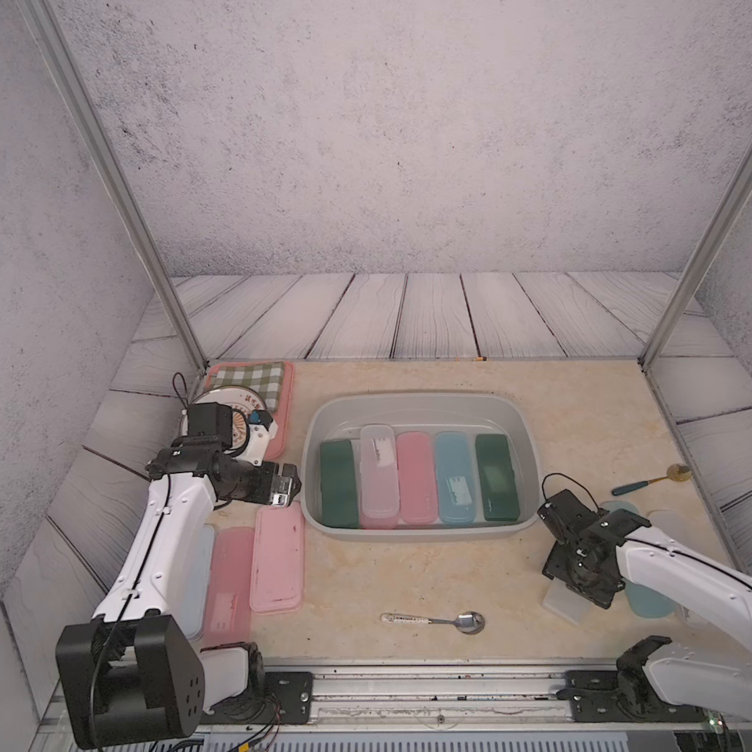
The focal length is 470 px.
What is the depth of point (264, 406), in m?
1.10
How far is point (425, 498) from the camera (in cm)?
95.1
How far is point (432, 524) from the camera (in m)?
0.94
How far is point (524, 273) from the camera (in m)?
1.08
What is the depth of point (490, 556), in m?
0.90
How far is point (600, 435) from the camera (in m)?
1.08
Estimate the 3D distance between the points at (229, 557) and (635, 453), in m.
0.87
